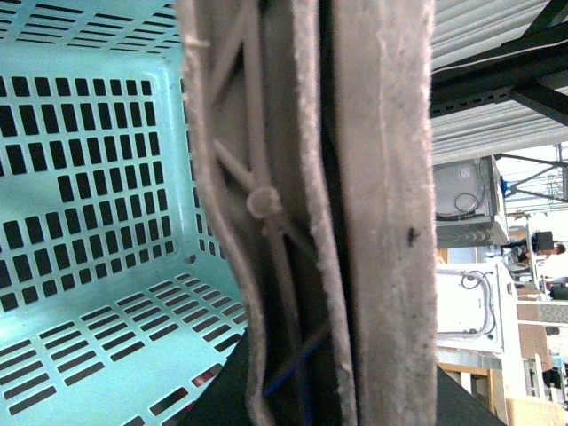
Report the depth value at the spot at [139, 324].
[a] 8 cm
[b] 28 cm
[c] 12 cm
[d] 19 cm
b
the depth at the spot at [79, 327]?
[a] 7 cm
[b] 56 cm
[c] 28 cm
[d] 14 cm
c
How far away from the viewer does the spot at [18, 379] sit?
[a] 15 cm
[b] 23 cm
b
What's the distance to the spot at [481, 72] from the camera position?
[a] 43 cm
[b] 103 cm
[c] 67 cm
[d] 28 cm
c
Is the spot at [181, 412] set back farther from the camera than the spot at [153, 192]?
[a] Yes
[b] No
b
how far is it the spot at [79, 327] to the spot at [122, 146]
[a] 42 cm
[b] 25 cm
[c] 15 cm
c
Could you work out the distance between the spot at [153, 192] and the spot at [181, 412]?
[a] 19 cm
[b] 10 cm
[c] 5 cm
a
